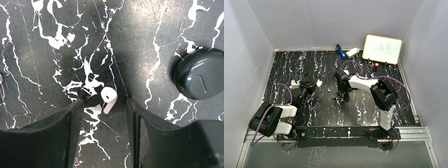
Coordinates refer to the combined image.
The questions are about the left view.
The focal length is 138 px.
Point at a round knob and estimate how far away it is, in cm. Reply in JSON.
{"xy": [200, 73], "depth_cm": 11.6}
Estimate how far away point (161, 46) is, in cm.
12.5
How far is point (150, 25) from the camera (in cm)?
11.7
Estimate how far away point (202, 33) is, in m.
0.120
